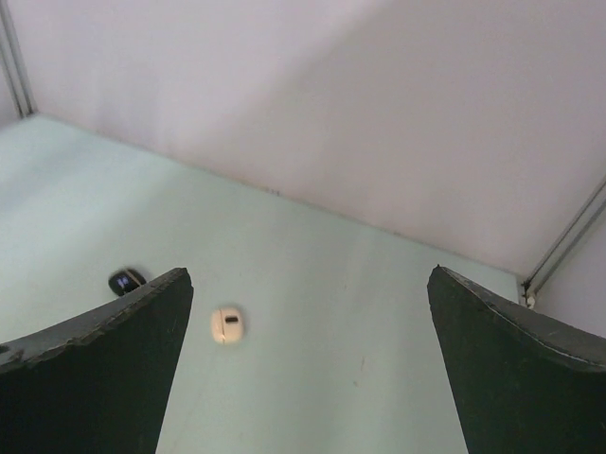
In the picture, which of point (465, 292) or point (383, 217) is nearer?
point (465, 292)

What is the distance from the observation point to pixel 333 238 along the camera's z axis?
779mm

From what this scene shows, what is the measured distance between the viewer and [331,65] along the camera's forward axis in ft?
2.262

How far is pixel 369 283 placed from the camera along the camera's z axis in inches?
27.65

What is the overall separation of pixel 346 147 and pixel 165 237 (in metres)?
0.366

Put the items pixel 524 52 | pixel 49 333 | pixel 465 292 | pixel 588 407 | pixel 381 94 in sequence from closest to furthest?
pixel 588 407
pixel 49 333
pixel 465 292
pixel 524 52
pixel 381 94

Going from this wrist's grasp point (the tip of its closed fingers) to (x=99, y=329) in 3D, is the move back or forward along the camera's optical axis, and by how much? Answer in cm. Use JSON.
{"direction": "back", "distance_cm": 6.1}

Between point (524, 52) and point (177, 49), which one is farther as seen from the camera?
point (177, 49)

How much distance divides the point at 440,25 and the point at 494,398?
63.5 cm

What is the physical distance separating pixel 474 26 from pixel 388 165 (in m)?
0.263

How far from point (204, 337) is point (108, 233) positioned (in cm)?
27.3

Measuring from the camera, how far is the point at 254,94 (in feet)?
2.513

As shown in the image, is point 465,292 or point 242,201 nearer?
point 465,292

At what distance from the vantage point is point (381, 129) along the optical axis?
72.4 centimetres

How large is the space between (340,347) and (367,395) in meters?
0.079

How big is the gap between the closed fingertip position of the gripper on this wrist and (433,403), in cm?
49.0

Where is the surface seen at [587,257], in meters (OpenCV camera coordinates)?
(0.470, 0.051, 0.657)

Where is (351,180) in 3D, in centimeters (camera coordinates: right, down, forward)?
(9.6, -9.2, 80.0)

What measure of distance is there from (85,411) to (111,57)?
0.900 m

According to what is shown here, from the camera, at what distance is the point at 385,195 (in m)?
0.793

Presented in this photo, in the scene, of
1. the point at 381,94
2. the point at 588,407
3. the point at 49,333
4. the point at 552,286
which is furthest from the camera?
the point at 552,286

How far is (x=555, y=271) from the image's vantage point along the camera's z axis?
74.2 centimetres

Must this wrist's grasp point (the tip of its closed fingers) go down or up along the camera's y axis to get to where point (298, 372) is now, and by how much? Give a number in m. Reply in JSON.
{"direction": "down", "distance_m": 0.181}

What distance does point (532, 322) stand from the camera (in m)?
0.092

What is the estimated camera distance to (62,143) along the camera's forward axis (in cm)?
87.9

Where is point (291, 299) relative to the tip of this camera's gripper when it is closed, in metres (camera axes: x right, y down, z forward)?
(-0.021, 0.098, 0.500)

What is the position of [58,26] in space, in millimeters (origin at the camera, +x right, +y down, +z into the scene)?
(-491, -402, 821)
